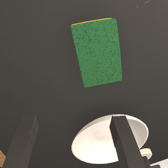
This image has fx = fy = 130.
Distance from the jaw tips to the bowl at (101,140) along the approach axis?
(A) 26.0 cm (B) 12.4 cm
(B)
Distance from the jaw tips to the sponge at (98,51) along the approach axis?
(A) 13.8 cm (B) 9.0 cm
(B)
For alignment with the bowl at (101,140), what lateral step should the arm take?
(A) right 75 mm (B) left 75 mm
(A)
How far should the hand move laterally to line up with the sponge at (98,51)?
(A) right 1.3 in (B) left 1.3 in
(A)
